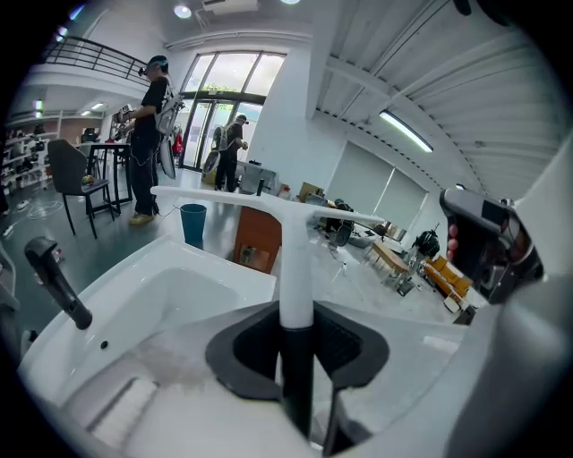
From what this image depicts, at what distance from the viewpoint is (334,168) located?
3314 millimetres

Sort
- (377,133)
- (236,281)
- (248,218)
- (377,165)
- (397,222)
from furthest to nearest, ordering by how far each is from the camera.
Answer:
(397,222) → (377,165) → (377,133) → (248,218) → (236,281)

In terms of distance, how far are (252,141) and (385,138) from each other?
340.6 cm

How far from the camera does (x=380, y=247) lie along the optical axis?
7.936 feet

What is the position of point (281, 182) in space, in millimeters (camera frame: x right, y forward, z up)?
(-239, 3503, 1369)

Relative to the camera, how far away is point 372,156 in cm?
315.6

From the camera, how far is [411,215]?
3.76 metres

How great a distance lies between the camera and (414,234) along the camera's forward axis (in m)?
3.80

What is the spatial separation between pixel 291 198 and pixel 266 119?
2.20 metres

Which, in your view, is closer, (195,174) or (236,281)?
(236,281)

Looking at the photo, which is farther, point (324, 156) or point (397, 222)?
point (397, 222)

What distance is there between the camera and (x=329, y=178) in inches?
134.68

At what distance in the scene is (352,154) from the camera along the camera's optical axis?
317.6 cm

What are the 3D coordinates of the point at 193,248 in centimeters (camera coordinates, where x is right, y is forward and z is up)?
(-30.6, 37.5, -4.9)

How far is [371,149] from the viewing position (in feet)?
9.89

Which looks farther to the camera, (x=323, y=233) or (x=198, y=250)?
(x=323, y=233)

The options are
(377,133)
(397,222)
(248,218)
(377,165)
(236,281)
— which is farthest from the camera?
(397,222)

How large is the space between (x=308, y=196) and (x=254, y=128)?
255.6 centimetres

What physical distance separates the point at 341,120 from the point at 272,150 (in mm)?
1966

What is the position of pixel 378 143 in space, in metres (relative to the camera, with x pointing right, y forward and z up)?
(2.385, 2.903, 2.434)

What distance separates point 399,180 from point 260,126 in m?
4.29

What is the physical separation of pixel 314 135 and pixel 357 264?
3.22 metres

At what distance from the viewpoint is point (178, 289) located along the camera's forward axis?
25.7cm
